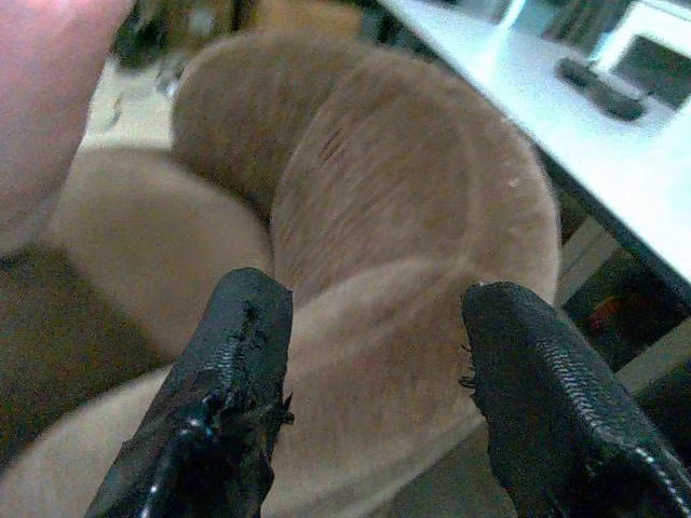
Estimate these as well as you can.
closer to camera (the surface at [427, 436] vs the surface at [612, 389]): the surface at [612, 389]
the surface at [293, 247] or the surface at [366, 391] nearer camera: the surface at [366, 391]
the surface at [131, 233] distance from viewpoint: 659 mm
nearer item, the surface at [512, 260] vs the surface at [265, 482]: the surface at [265, 482]
